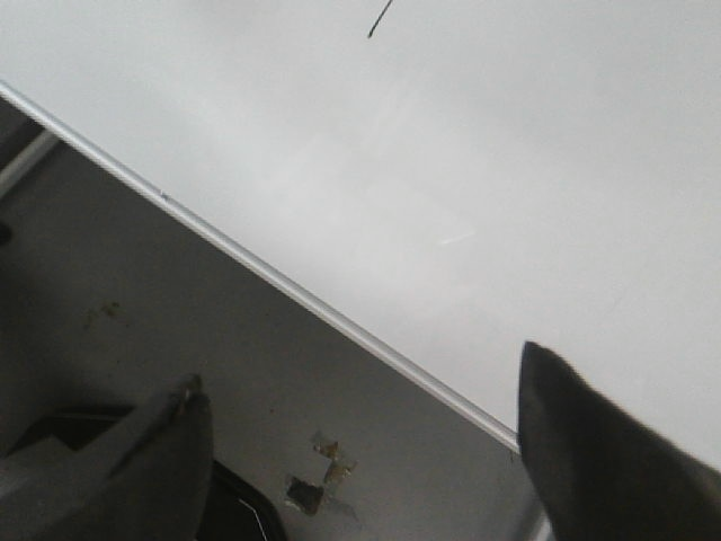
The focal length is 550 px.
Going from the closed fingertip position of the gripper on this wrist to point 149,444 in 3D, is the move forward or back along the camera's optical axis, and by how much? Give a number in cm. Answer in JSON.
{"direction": "back", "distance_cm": 3.1}

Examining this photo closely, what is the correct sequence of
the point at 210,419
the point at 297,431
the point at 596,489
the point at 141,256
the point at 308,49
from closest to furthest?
the point at 596,489 < the point at 210,419 < the point at 308,49 < the point at 297,431 < the point at 141,256

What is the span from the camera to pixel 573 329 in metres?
0.381

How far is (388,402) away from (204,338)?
0.410m

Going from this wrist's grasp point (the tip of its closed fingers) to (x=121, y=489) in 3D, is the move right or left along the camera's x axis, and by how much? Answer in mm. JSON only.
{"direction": "left", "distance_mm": 35}

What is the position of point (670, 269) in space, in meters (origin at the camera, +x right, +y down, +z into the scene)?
(0.186, 0.007, 0.333)

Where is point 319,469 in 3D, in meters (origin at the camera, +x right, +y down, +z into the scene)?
(-0.075, 0.419, 1.103)

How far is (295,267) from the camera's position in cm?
47.3

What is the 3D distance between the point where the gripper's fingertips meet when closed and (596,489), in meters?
0.046

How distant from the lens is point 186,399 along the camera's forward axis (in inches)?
3.93

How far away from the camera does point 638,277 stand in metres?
0.344

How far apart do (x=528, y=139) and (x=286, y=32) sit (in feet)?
0.573

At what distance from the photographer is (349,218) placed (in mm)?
423

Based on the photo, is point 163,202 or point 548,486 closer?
point 548,486

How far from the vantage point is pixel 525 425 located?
11.3 centimetres

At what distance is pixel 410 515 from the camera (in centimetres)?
108.9

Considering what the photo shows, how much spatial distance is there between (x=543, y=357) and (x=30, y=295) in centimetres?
128.6

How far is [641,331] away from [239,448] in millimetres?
915

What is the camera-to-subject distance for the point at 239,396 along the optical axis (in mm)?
1141

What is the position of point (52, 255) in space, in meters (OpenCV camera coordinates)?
(-0.661, -0.005, 1.214)

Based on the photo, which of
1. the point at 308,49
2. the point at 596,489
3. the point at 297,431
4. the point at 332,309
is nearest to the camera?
the point at 596,489

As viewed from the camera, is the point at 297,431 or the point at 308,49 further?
the point at 297,431

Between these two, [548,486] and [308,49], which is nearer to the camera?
[548,486]

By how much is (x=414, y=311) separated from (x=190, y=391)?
34.5 cm

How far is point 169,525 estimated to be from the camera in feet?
0.304

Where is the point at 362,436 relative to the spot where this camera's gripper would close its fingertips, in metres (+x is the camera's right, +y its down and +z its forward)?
(0.007, 0.332, 1.015)

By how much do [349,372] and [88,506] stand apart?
1126mm
